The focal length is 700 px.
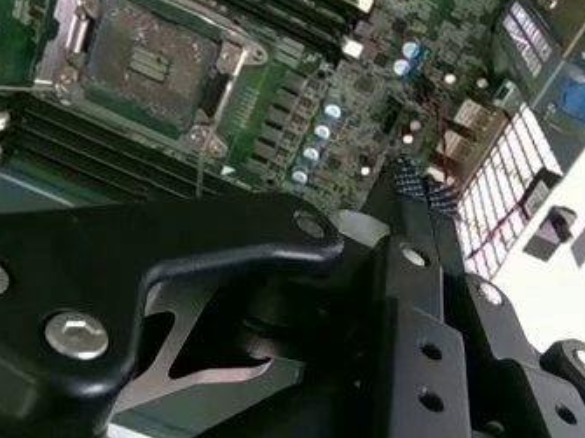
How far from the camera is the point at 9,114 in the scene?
0.37 m

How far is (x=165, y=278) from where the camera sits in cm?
9.0

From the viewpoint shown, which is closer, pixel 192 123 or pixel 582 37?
pixel 582 37

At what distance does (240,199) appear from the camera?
113mm

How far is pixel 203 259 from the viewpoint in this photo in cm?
9.5

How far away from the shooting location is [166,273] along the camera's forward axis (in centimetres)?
9.0

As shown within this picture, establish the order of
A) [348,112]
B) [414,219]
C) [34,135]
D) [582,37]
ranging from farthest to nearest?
[34,135] → [348,112] → [582,37] → [414,219]

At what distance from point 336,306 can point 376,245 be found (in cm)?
1.7

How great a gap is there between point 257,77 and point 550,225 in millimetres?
188

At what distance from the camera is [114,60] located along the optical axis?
13.99 inches

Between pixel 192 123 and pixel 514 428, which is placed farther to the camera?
pixel 192 123

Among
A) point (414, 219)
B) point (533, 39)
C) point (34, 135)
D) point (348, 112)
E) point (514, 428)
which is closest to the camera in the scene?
point (514, 428)

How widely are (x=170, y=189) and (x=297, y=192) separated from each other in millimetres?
70

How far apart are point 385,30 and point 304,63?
43 millimetres

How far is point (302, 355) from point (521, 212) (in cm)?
14.4

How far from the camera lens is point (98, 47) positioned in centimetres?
35.3

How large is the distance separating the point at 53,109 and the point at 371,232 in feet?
0.93

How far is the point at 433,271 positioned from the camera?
0.12 metres

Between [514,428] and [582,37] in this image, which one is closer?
[514,428]

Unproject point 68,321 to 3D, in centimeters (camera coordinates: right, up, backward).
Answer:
(-2.4, -1.1, -7.5)

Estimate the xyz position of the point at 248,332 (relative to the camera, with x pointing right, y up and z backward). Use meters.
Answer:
(-0.007, -0.018, -0.108)

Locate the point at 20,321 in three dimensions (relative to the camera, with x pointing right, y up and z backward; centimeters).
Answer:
(-2.8, -1.1, -7.3)

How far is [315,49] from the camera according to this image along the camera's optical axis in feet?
1.12
